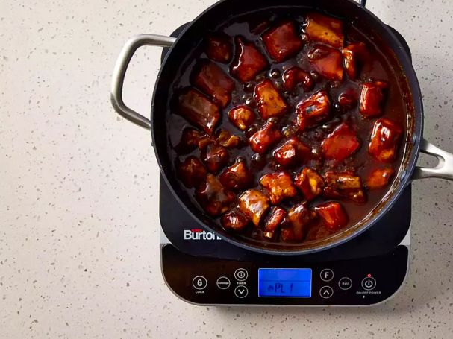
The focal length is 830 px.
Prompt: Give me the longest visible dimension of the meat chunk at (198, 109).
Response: around 5.4 centimetres

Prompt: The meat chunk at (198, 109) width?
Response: around 3.5 centimetres

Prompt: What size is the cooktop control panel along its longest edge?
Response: around 28.5 centimetres

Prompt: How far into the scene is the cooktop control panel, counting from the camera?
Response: around 100.3 centimetres

